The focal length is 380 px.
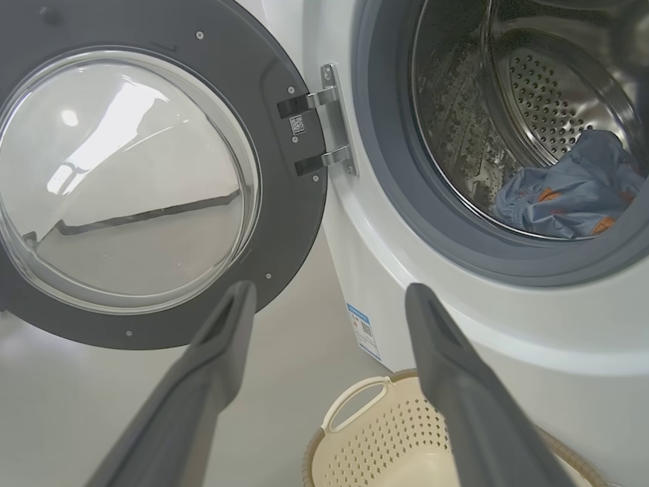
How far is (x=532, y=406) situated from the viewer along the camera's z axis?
409mm

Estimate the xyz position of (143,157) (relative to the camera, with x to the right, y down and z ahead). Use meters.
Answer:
(-0.209, -0.098, 0.436)

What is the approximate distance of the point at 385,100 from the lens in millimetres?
467

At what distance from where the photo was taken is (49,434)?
0.77 meters

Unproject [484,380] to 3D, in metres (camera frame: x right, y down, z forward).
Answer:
(0.030, 0.026, 0.071)

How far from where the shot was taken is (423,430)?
55.8 cm

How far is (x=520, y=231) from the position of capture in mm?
455

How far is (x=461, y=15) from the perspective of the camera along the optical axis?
0.62m

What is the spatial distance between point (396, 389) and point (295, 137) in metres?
0.37

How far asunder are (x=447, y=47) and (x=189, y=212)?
1.629 ft

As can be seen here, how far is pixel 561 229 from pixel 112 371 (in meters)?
1.01

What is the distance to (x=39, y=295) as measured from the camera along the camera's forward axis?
46.4 cm

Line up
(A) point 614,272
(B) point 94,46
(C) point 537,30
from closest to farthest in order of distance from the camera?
1. (A) point 614,272
2. (B) point 94,46
3. (C) point 537,30

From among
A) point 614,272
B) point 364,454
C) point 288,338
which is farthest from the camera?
point 288,338

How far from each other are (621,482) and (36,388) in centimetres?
120.1

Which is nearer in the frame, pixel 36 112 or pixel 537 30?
pixel 36 112

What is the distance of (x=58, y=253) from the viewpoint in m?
0.45

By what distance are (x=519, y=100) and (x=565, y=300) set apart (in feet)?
1.64

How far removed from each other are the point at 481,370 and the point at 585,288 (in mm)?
312

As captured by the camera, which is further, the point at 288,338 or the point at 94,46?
the point at 288,338

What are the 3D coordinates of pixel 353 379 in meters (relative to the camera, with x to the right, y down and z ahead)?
(0.054, 0.263, 0.723)

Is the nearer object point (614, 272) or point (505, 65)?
point (614, 272)

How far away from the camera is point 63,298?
0.47 meters
